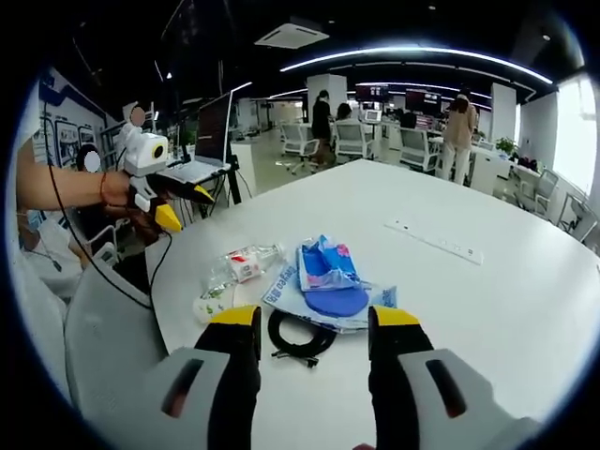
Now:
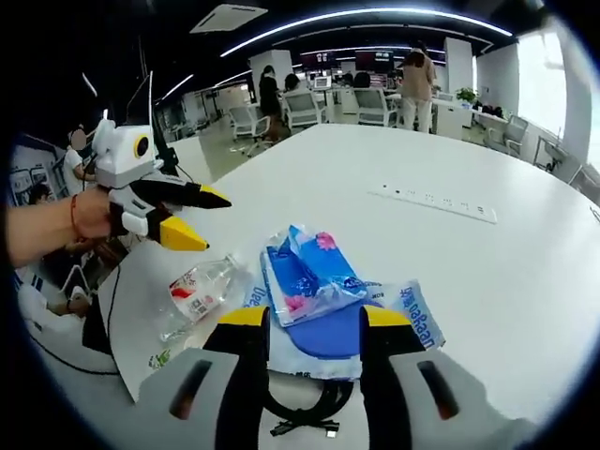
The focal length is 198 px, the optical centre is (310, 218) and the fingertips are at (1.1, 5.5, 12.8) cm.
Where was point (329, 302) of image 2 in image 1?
[334, 282]
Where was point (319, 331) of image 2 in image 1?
[324, 298]
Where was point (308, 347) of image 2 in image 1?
[315, 305]
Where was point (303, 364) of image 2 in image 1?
[308, 314]
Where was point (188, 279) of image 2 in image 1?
[245, 252]
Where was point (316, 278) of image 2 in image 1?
[330, 267]
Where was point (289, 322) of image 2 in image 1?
[306, 289]
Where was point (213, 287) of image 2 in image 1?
[261, 261]
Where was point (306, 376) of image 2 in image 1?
[308, 319]
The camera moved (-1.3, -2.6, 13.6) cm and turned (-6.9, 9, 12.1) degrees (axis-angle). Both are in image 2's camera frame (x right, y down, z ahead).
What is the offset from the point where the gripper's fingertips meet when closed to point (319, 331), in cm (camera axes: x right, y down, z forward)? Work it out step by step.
Same point in image 1: (324, 298)
Lens distortion: too large to triangulate
Depth ≈ 17.7 cm
Right of the camera ≈ 0.9 cm
Down from the camera ≈ 11.4 cm
Offset = (right, down, depth) - fingertips = (0.9, 11.4, 17.7) - (1.1, 5.5, 12.8) = (-0.2, 5.9, 4.9) cm
Between the fingers? no
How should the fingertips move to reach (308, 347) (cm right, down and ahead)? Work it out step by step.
Same point in image 1: (315, 305)
Lens distortion: too large to triangulate
Depth ≈ 16.2 cm
Right of the camera ≈ -0.2 cm
Down from the camera ≈ 12.4 cm
Offset = (right, down, depth) - fingertips = (-0.2, 12.4, 16.2) - (1.1, 5.5, 12.8) = (-1.3, 6.9, 3.4) cm
Between the fingers? no
